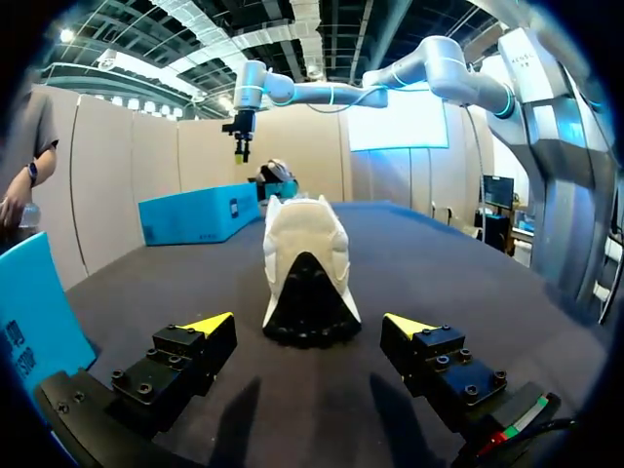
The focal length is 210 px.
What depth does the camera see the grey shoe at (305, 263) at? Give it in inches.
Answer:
5.8 in
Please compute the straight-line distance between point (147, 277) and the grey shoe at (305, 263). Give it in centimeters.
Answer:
34.2 cm
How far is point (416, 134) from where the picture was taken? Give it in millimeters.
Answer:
1496 mm
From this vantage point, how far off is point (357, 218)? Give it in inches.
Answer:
26.3 in
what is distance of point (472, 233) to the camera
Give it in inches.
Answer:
62.5 in
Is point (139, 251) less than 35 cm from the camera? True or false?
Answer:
false
